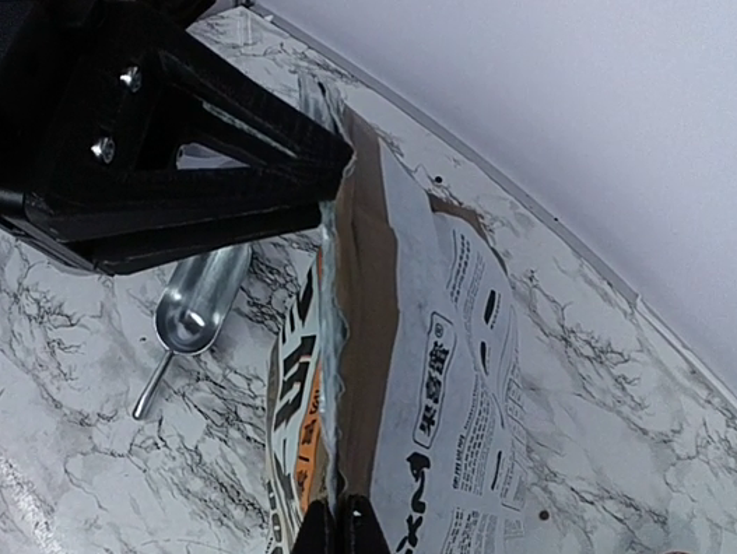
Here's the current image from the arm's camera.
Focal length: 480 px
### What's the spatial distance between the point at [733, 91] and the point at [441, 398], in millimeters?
417 millimeters

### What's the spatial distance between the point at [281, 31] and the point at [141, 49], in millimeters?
678 millimeters

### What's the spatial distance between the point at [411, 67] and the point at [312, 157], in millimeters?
554 millimeters

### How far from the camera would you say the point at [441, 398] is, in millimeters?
147 millimeters

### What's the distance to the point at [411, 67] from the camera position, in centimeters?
61.1 centimeters

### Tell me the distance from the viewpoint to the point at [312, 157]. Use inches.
4.8 inches

